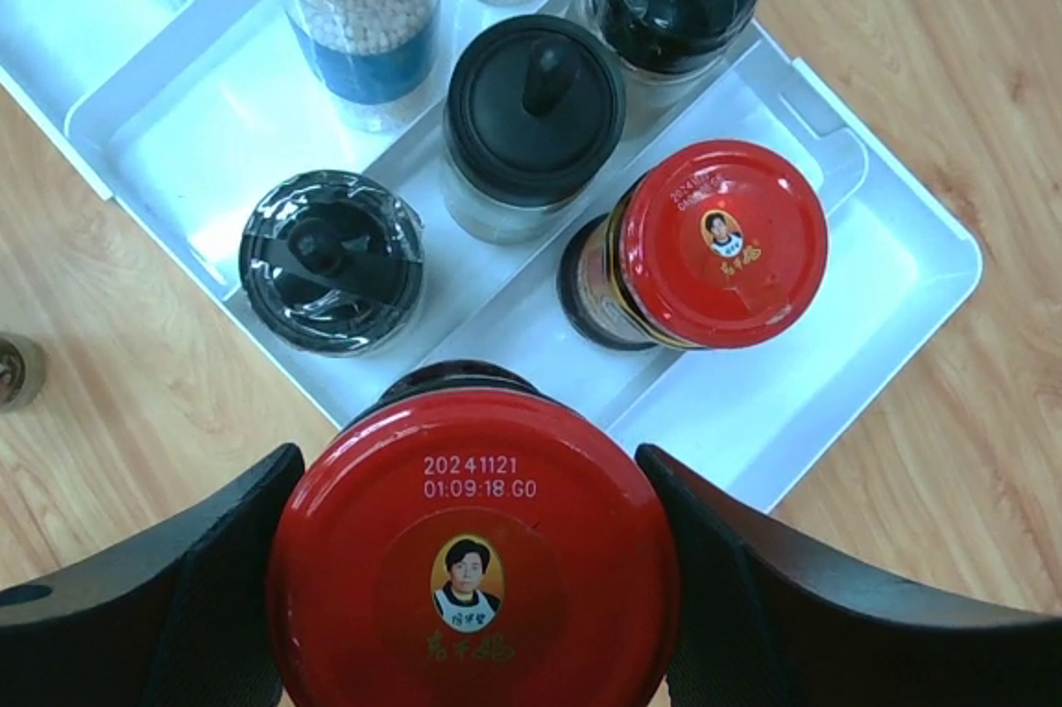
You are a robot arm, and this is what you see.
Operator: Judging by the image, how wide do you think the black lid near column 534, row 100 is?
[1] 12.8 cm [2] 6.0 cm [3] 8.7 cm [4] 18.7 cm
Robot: 2
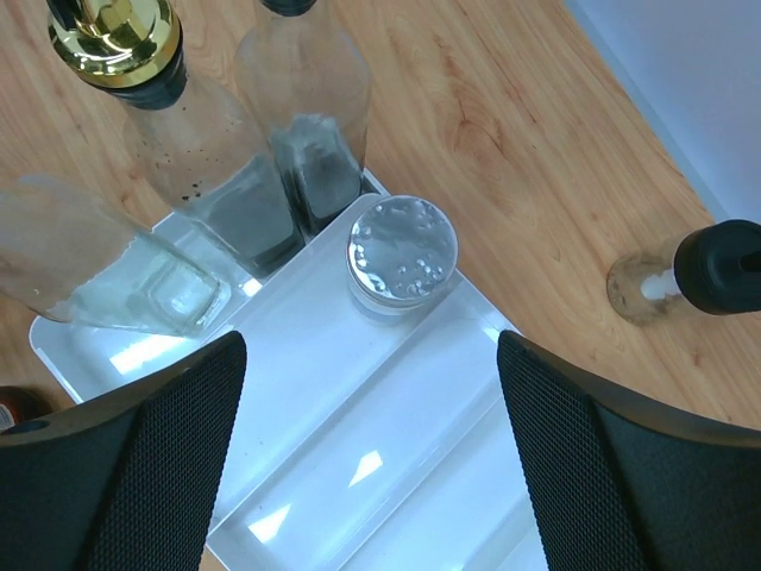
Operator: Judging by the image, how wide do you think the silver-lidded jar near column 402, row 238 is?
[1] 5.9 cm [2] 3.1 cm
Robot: 1
